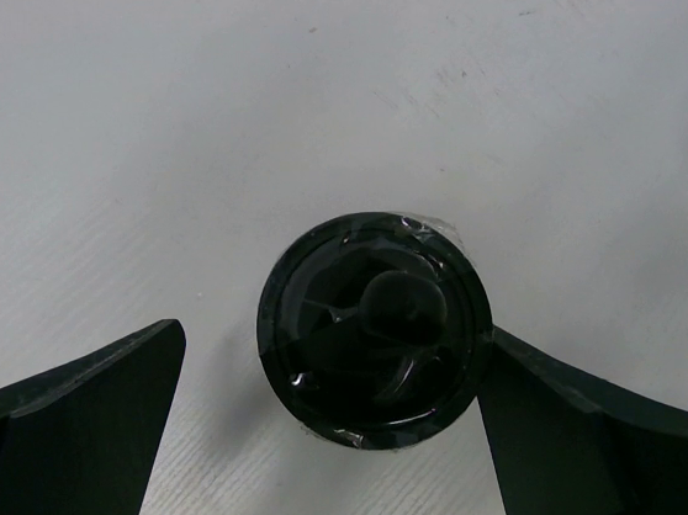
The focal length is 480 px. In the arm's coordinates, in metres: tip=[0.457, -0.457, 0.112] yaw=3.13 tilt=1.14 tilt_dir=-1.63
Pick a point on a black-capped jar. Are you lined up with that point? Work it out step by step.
Black-capped jar: pixel (374, 329)
Going straight down, the gripper lands at: (325, 332)
Offset right in the image ≈ 0.005 m
Offset up in the image ≈ -0.007 m
Image right, in the arm's axes = (cos(yaw), sin(yaw)) = (cos(3.13), sin(3.13)) = (-1.000, 0.012)
Image up, in the arm's axes = (-sin(yaw), cos(yaw)) = (-0.012, -1.000)
Move = offset right × image right + offset up × image up = 0.005 × (-1.000, 0.012) + (-0.007) × (-0.012, -1.000) = (-0.005, 0.007) m
Target = tip + move = (0.457, -0.457) + (-0.005, 0.007) = (0.452, -0.450) m
Length of the move = √((-0.005)² + 0.007²) = 0.009 m
Lined up (within 0.02 m)? 0.009 < 0.02, so yes
